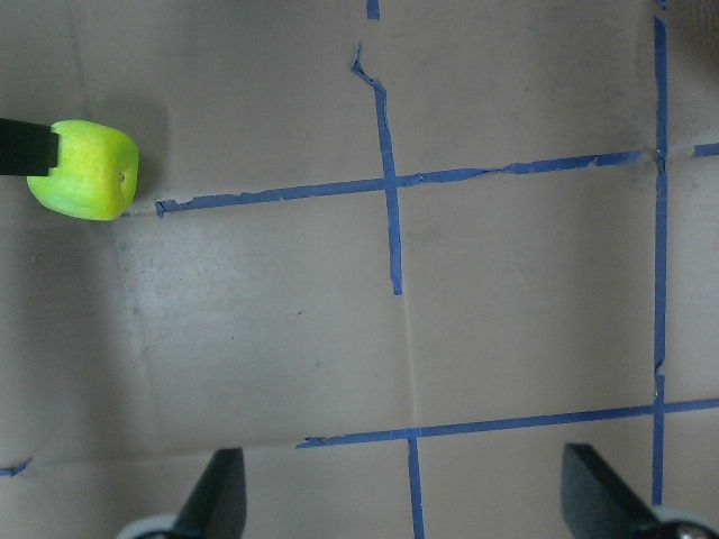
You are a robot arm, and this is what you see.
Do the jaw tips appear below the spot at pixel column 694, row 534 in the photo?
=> no
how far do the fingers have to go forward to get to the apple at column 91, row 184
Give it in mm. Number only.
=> 240
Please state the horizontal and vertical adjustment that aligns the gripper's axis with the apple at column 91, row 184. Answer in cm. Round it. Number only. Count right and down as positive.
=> -22, -10
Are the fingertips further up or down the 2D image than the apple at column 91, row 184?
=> down
